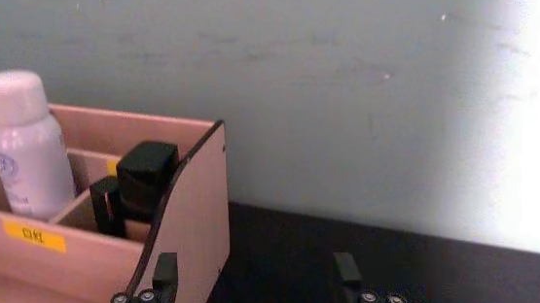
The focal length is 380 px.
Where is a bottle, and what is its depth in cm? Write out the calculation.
Pixel: (26, 141)
Opposite edges: (1, 71), (52, 216)
Size in pixels = √((52 − 1)² + (216 − 71)²) = 154 px
Actual size ≈ 10.1 cm
Depth = focal length × actual size ÷ size in pixels = 380 × 10.1 ÷ 154 = 24.9 cm
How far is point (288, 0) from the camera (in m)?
0.34
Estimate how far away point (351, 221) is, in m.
0.42
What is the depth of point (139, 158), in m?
0.23
